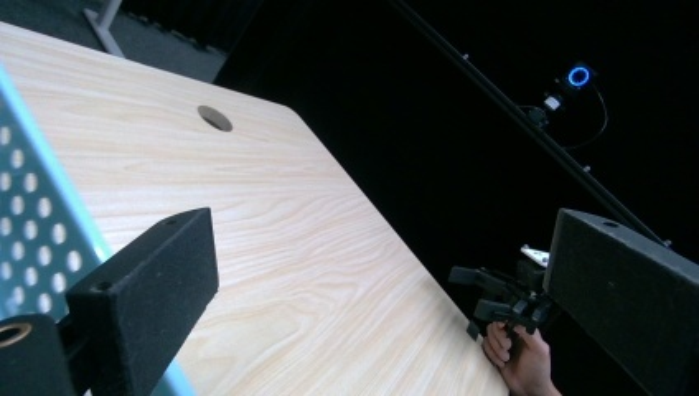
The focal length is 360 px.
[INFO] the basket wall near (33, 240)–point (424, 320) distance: 1.4 feet
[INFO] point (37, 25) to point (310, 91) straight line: 4.0 feet
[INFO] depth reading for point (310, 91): 5.5 feet
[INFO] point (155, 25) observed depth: 7.4 feet
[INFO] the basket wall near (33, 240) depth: 0.5 feet
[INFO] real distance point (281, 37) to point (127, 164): 4.7 feet
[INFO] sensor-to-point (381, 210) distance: 4.9 feet
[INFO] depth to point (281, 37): 5.2 feet
